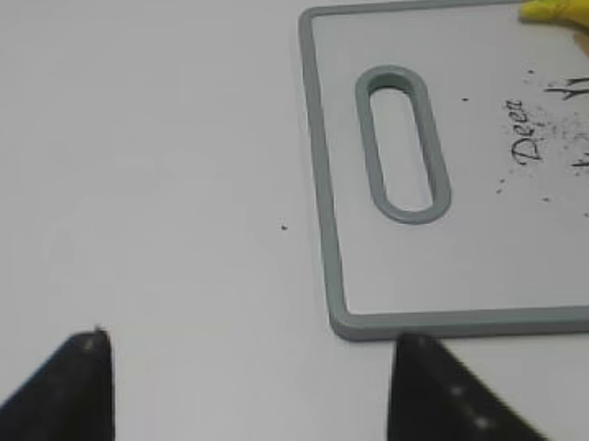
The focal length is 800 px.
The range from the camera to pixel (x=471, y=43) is 48.0 centimetres.
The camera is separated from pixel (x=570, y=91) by 45.5 centimetres.
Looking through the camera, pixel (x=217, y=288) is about 39.0 centimetres away.
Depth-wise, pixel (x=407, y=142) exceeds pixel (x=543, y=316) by 6.4 centimetres.
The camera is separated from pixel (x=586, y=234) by 40.0 centimetres.
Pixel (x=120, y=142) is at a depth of 44.5 centimetres.
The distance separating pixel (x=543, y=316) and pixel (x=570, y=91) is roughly 14.5 centimetres.
